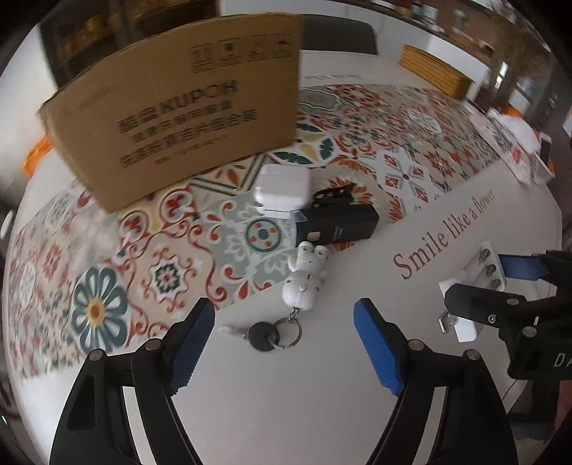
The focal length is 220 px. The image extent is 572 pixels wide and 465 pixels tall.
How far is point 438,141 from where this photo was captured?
0.273 meters

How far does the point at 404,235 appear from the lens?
18.8 cm

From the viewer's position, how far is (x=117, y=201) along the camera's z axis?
179 millimetres

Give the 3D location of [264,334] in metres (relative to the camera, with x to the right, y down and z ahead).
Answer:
(-0.014, 0.063, 0.143)

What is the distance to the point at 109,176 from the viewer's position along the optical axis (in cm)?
15.2

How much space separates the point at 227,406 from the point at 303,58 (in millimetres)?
682

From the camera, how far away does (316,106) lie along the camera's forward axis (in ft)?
0.945

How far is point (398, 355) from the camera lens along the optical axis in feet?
0.209

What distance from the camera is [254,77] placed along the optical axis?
14.3 centimetres

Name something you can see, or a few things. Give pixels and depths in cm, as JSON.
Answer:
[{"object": "black-headed key", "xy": [262, 333], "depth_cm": 14.3}, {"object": "white charger block", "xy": [283, 189], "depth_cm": 17.1}, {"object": "brown cardboard box", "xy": [179, 107], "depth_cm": 13.8}, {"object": "small black clip", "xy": [333, 192], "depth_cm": 18.9}, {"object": "patterned tablecloth", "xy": [392, 142], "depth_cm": 25.4}]

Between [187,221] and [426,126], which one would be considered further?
[426,126]

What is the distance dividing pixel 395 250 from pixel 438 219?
0.080 meters

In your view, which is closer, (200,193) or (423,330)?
(423,330)

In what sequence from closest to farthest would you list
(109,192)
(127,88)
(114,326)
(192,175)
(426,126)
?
(127,88) → (114,326) → (109,192) → (192,175) → (426,126)

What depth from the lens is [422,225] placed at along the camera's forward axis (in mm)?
194

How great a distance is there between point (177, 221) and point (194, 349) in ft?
0.464

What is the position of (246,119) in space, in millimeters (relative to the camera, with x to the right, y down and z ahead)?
(-35, -115, 179)

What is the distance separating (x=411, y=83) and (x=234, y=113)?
566mm
